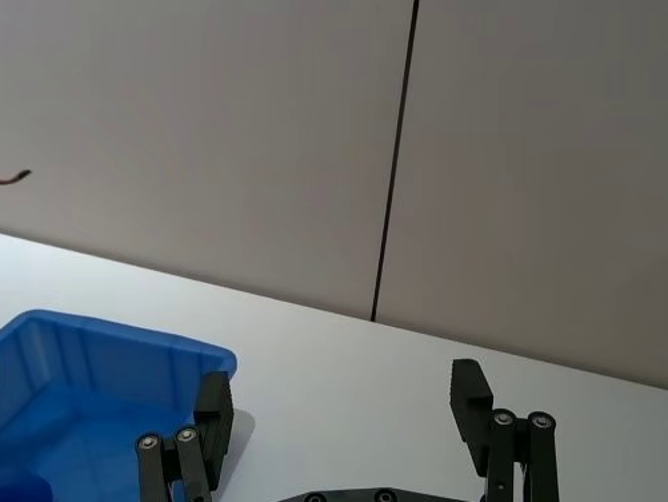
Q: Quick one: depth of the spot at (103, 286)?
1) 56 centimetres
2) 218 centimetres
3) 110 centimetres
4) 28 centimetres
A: 1
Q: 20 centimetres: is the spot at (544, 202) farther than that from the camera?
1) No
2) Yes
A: 2
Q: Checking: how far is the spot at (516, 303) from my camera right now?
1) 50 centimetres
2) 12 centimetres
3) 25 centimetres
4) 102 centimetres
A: 1
